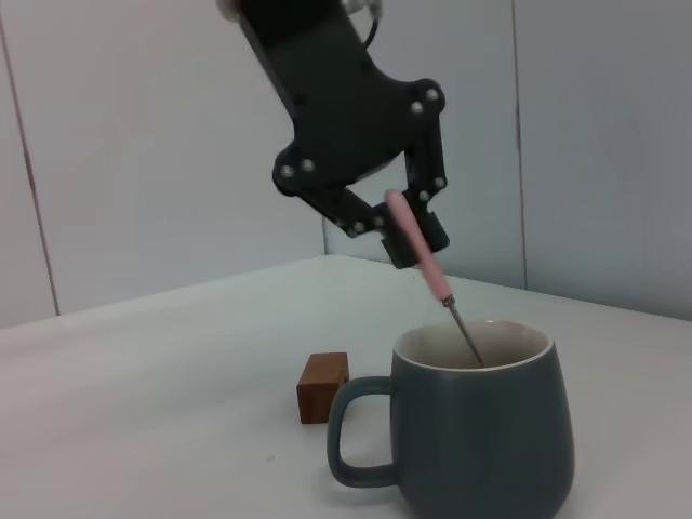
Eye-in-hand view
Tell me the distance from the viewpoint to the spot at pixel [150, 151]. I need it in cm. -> Roughly 86.4 cm
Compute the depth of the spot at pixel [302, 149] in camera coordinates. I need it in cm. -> Roughly 32.0 cm
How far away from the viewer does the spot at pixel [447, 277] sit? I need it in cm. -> Roughly 83.7 cm
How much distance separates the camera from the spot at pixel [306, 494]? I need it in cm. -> Roughly 37.4 cm
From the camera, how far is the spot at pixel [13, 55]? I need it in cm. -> Roughly 75.6 cm
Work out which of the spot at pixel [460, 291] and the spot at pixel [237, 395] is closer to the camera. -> The spot at pixel [237, 395]
